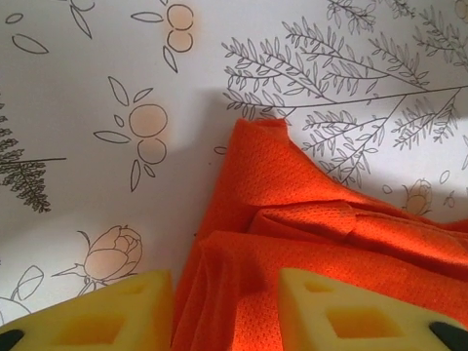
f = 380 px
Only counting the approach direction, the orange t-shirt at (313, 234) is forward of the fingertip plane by 3 cm.
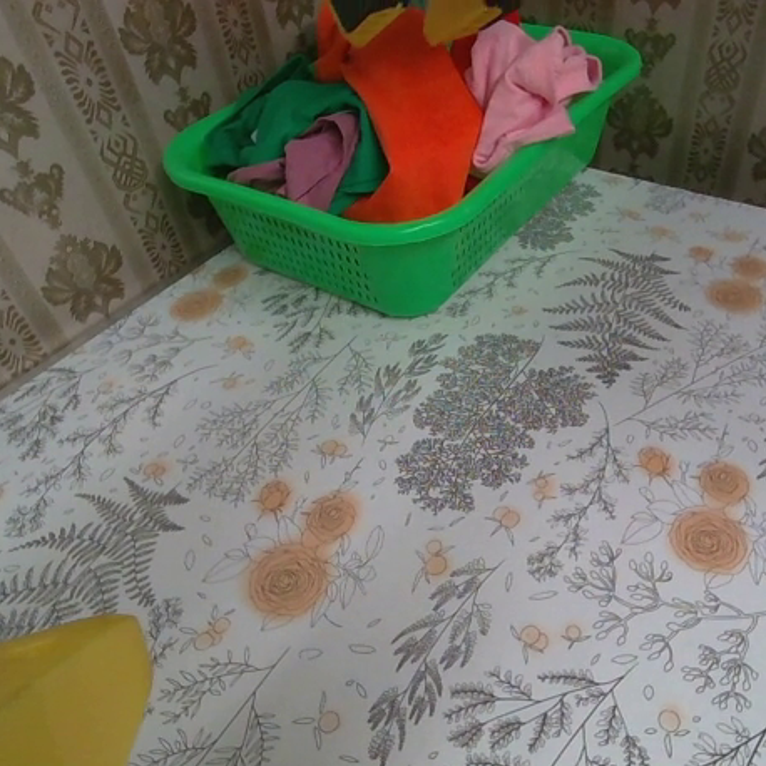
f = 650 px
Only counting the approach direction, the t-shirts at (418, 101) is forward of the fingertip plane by 41 cm.
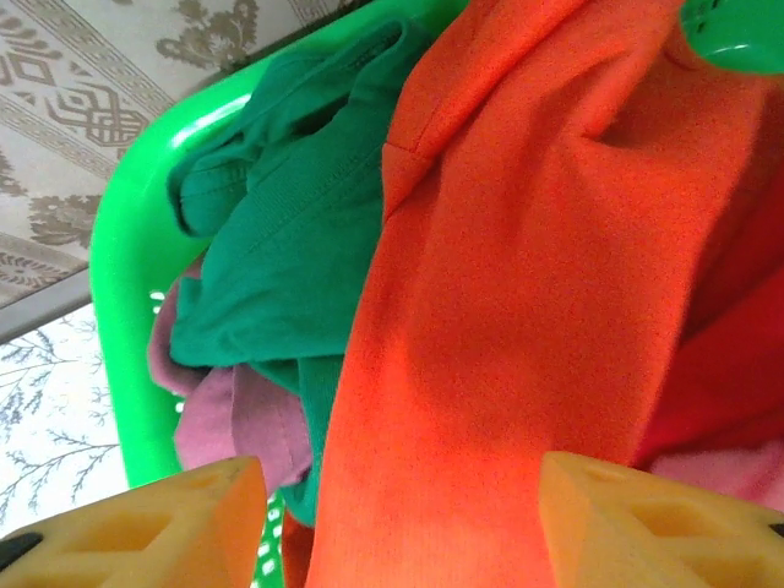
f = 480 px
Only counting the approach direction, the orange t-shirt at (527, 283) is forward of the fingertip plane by 4 cm.
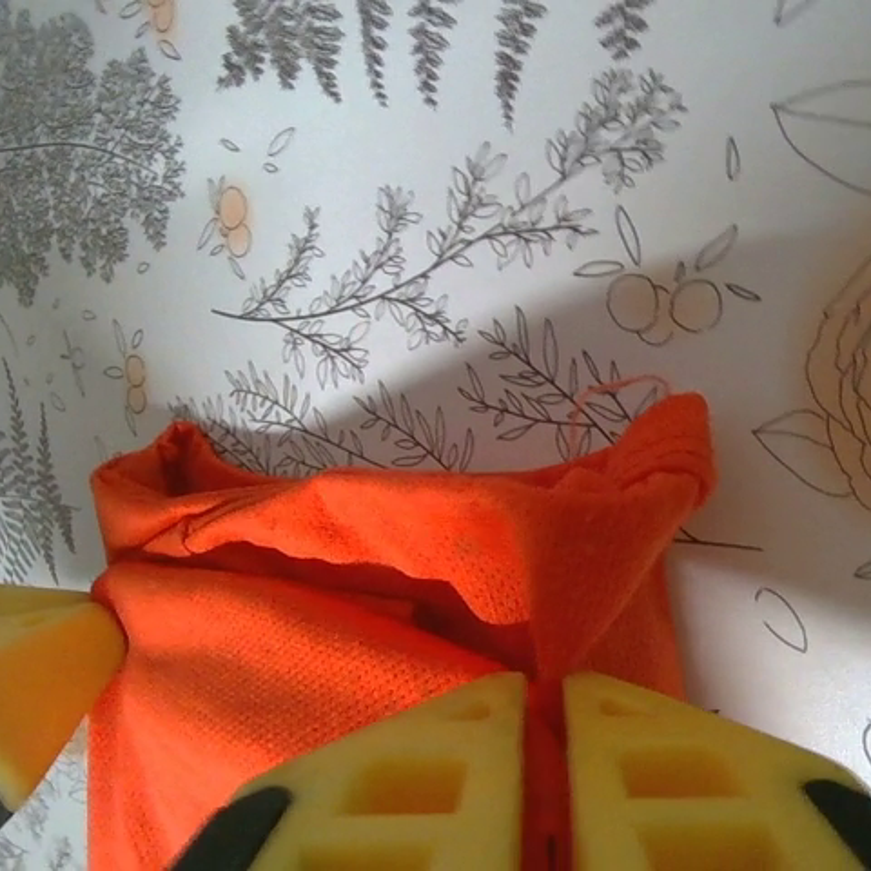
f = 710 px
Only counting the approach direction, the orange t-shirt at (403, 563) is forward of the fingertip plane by 3 cm.
